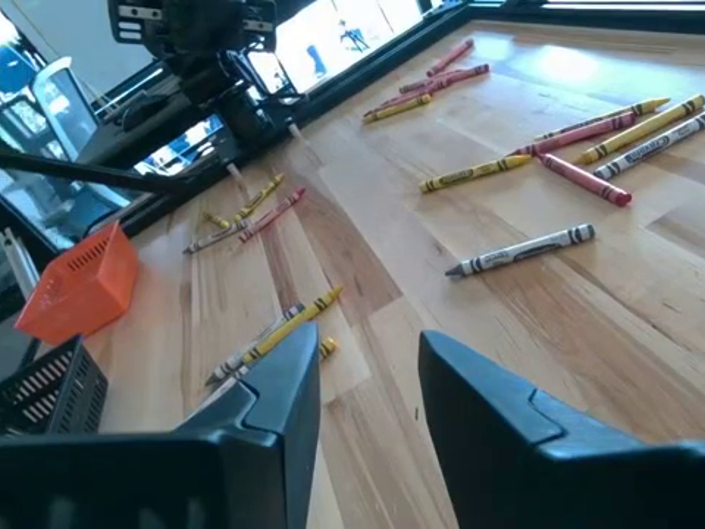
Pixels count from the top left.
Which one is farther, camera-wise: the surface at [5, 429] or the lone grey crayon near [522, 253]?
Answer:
Seen from the camera, of the surface at [5, 429] and the lone grey crayon near [522, 253] the further one is the surface at [5, 429].
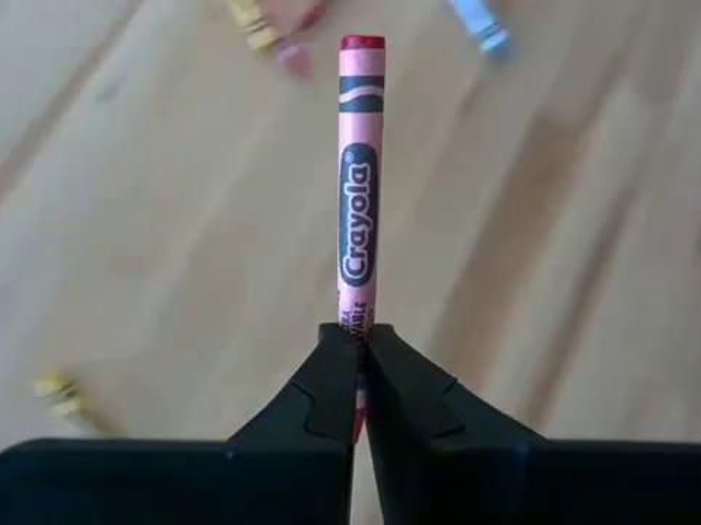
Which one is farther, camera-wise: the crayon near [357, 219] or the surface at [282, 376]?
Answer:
Seen from the camera, of the crayon near [357, 219] and the surface at [282, 376] the further one is the surface at [282, 376].
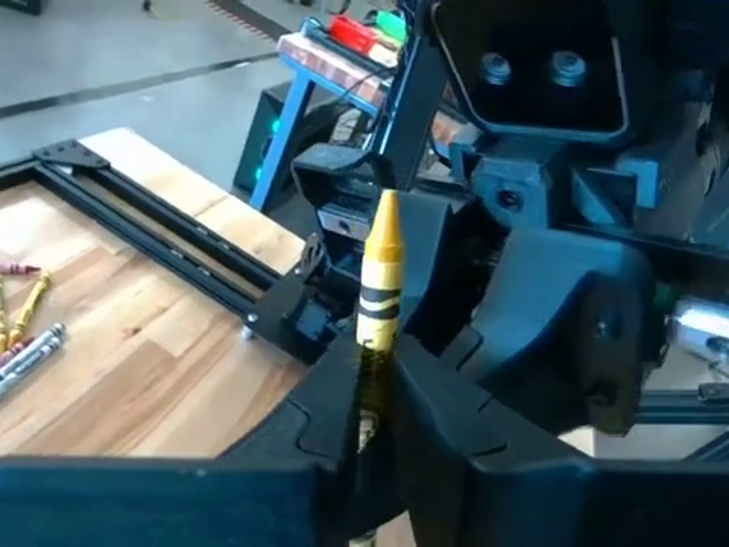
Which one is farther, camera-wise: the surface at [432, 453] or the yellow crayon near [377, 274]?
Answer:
Seen from the camera, of the surface at [432, 453] and the yellow crayon near [377, 274] the further one is the yellow crayon near [377, 274].
